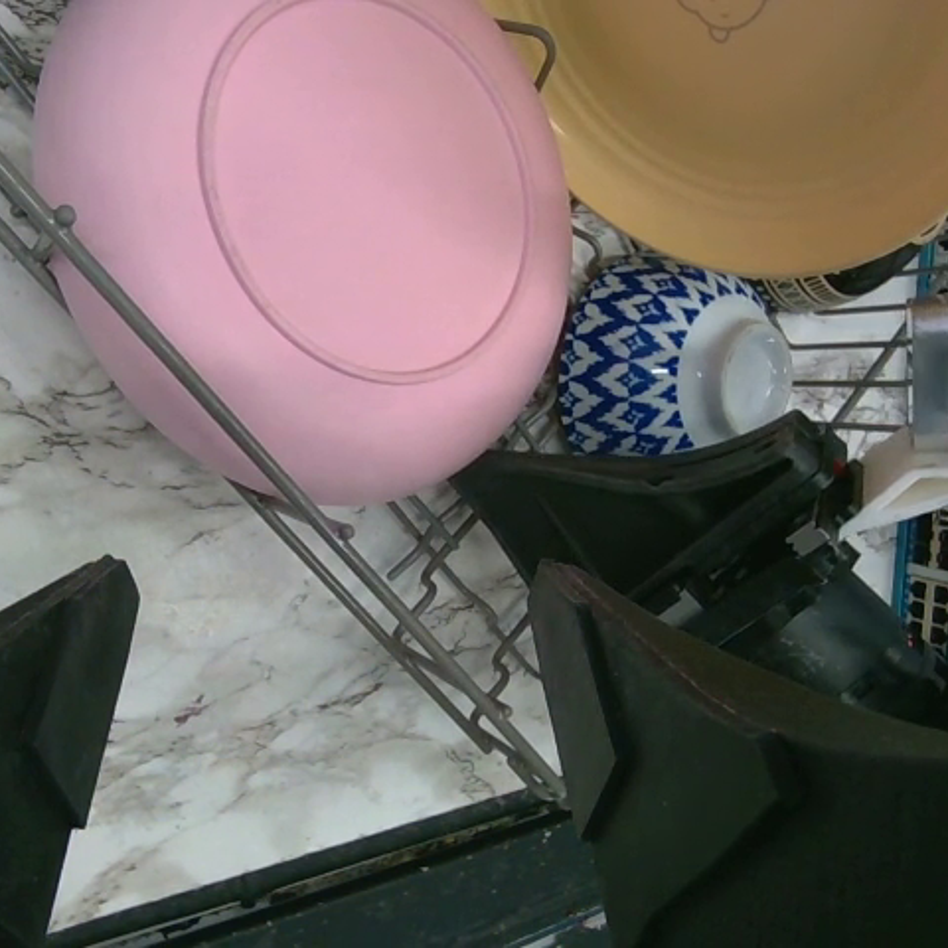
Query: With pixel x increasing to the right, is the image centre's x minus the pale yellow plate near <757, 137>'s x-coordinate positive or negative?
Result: Negative.
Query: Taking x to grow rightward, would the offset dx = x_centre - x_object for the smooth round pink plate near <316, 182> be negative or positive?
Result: Positive.
